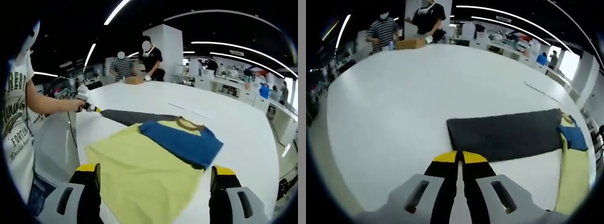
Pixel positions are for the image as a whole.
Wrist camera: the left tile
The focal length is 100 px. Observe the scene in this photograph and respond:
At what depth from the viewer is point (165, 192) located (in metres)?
0.18

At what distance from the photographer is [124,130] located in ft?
1.29

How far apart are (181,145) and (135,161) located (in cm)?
15.5

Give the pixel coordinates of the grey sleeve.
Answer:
[134, 116]

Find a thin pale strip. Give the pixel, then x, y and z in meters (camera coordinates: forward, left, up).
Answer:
(192, 109), at (0.542, -0.220, 0.061)

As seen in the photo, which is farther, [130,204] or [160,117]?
[160,117]

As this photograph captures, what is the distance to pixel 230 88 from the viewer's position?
11.506 feet

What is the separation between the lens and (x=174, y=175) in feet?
0.73

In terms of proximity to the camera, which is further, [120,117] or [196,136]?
[120,117]

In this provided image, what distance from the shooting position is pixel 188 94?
81.5 centimetres

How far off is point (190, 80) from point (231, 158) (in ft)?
11.07

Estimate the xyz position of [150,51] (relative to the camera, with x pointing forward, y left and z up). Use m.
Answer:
(1.440, 0.064, 1.206)

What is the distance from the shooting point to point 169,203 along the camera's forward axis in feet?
0.52

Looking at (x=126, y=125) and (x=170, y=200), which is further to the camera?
(x=126, y=125)

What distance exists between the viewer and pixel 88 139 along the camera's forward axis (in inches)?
13.95

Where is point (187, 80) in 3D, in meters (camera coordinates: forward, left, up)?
(3.175, -1.165, 1.438)

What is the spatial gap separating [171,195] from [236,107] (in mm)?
764

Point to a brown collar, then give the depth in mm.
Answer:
(188, 124), 412 mm

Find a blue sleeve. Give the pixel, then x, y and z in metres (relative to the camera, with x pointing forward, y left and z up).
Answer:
(181, 141), at (0.323, -0.094, -0.072)

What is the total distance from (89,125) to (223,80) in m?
3.30

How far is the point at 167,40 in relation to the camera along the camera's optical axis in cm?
228.9
